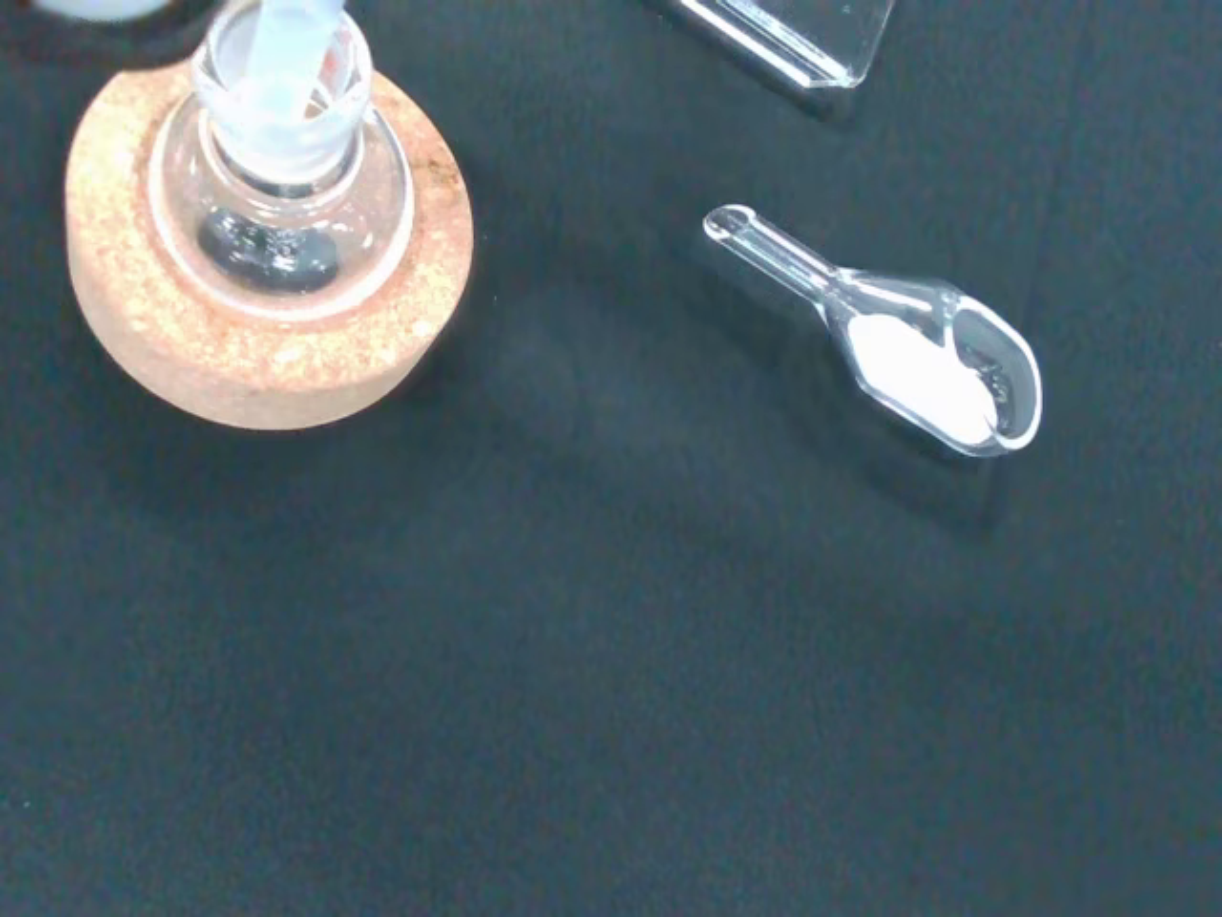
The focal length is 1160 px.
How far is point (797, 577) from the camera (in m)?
0.296
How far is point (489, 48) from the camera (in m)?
0.300
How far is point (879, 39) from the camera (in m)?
0.348
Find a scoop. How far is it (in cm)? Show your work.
Pixel: (915, 363)
Opposite edges: (705, 217), (1041, 421)
Span in pixels = √((1041 − 705)² + (421 − 217)²) = 393 px
Real span ≈ 10.8 cm
Distance from the camera = focal length × real span / span in pixels = 1160 × 10.8 / 393 = 31.9 cm
